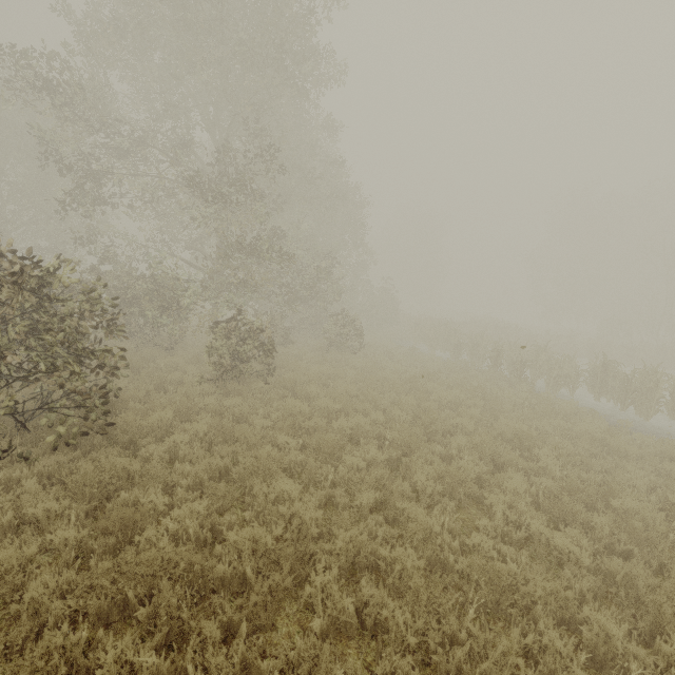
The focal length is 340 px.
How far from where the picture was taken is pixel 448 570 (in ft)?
14.6

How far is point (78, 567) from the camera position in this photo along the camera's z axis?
411 cm

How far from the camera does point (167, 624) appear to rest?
335cm

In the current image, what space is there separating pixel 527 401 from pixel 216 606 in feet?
36.5

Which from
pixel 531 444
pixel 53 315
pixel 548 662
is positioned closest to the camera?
pixel 548 662

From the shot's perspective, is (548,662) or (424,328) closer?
(548,662)

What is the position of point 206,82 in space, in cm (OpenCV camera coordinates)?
(-574, -1114, 1476)

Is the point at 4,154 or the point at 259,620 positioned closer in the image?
the point at 259,620

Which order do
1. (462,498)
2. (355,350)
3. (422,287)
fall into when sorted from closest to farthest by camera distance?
(462,498) → (355,350) → (422,287)

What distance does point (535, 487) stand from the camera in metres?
6.25

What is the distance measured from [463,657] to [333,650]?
1221 millimetres

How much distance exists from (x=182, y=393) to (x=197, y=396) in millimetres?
374

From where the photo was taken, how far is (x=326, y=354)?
16.2m

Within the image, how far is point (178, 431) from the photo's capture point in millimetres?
6973

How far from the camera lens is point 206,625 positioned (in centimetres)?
322

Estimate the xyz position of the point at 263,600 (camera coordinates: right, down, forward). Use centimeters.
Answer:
(-78, 277, 355)

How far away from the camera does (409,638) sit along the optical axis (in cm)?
316

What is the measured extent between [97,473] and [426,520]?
4928 mm

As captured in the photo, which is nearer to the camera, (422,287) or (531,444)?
(531,444)

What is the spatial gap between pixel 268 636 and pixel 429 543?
7.11 ft

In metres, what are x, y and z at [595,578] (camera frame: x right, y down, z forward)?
(3.34, 3.12, 4.37)

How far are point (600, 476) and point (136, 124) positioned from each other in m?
22.2

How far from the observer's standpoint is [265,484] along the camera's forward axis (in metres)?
5.23
